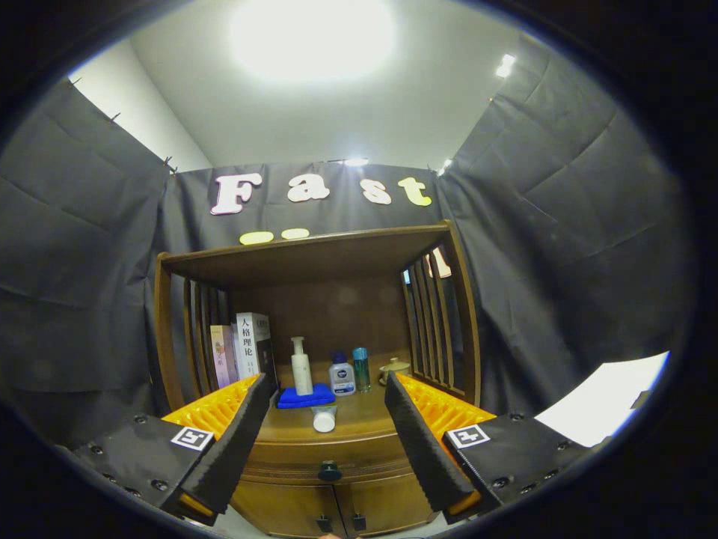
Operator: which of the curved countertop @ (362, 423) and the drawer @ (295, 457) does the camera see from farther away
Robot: The curved countertop, it's more distant.
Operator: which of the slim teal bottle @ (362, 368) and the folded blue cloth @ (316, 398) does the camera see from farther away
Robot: The slim teal bottle, it's more distant.
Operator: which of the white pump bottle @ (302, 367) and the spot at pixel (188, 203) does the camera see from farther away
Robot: The spot at pixel (188, 203), it's more distant.
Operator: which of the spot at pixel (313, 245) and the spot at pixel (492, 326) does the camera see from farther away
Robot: The spot at pixel (492, 326), it's more distant.
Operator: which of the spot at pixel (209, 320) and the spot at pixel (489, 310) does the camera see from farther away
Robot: The spot at pixel (489, 310), it's more distant.
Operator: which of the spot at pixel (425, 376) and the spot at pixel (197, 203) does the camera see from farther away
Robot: The spot at pixel (197, 203), it's more distant.
